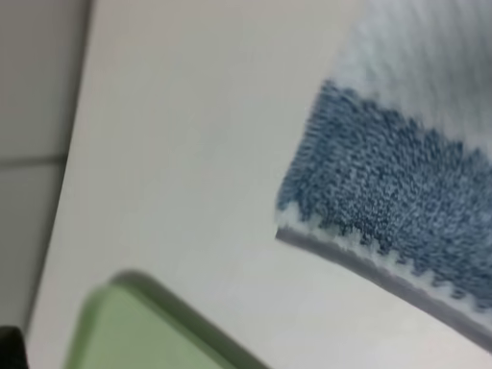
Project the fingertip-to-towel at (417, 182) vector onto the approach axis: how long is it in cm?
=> 9.7 centimeters
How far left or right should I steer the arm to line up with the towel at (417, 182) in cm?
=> 5.8 centimeters right
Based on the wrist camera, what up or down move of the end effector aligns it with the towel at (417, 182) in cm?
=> 0.6 centimeters up
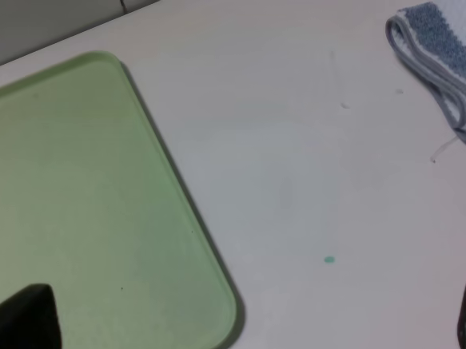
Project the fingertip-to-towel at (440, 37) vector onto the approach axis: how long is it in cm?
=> 40.1 centimeters
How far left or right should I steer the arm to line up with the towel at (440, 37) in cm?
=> 19.7 centimeters right
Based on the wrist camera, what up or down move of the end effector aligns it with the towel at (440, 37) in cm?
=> 2.9 centimeters up
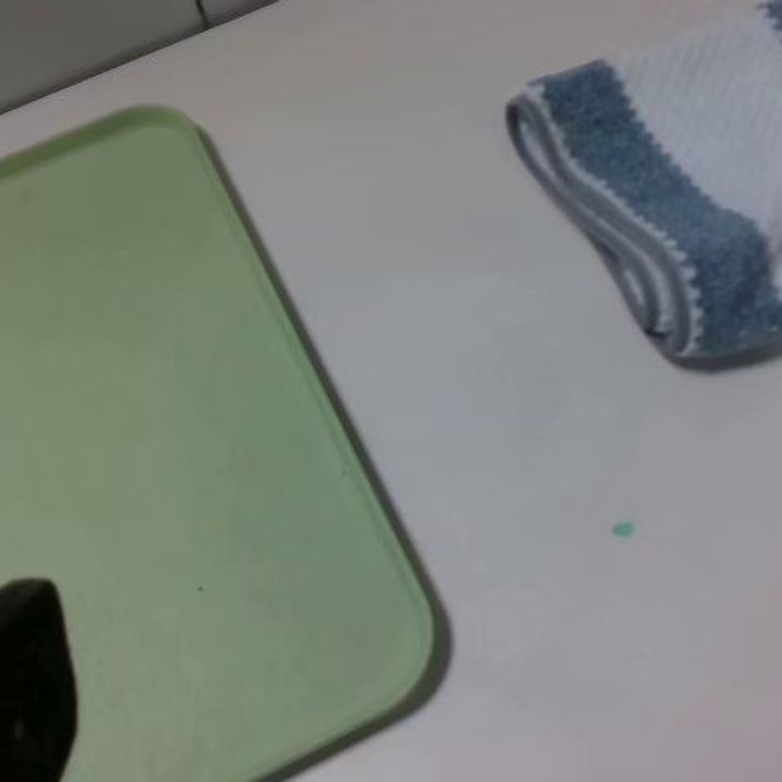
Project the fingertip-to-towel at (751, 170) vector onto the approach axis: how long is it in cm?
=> 35.9 centimeters
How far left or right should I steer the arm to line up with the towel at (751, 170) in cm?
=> 14.2 centimeters right
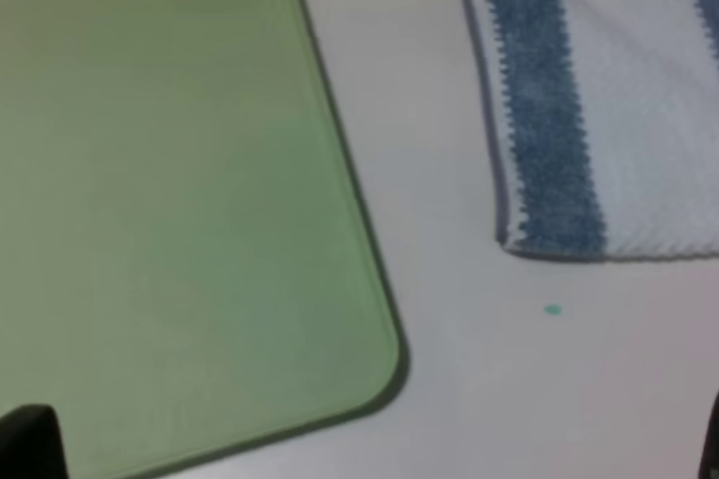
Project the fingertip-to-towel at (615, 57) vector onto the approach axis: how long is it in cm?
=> 39.5 centimeters
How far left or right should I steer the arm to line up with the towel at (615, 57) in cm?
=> 16.4 centimeters right
